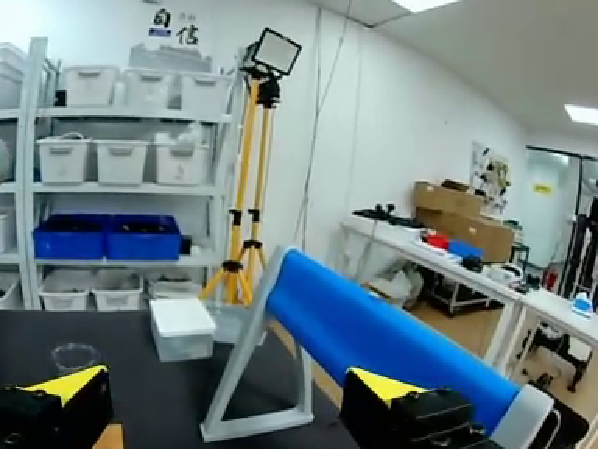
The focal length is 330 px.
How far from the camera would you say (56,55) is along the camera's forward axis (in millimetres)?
1601

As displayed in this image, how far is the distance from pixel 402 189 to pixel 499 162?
2.180m

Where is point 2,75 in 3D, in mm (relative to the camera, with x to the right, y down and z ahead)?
(-1548, -909, 1117)

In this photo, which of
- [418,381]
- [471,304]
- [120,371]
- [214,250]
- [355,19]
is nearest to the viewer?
[418,381]

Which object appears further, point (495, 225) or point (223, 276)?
point (495, 225)

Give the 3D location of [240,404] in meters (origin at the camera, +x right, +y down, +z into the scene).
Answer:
(-0.079, 0.272, 0.440)

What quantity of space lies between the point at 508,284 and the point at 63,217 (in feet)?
8.827

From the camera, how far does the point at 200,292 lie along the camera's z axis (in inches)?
76.77

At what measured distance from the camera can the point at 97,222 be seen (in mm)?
1845

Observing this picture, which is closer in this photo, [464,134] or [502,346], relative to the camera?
[502,346]

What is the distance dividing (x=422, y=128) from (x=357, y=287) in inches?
136.70

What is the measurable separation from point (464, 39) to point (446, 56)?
0.559 metres

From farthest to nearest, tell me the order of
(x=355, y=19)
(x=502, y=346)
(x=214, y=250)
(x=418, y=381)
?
(x=355, y=19) > (x=214, y=250) > (x=502, y=346) > (x=418, y=381)

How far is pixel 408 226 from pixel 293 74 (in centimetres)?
146.4

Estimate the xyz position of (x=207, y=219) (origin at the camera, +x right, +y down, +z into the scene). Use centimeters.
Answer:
(-65.6, -4.5, 231.8)

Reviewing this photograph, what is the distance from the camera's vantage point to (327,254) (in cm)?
295.5

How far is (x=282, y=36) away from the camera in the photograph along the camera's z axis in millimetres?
1523

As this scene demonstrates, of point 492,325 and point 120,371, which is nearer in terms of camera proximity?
point 120,371

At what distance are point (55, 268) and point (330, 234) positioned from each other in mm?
2229

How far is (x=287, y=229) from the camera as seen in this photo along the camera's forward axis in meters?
2.688

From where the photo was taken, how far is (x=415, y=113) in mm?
3185

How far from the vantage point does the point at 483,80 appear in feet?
11.037

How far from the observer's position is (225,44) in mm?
2173
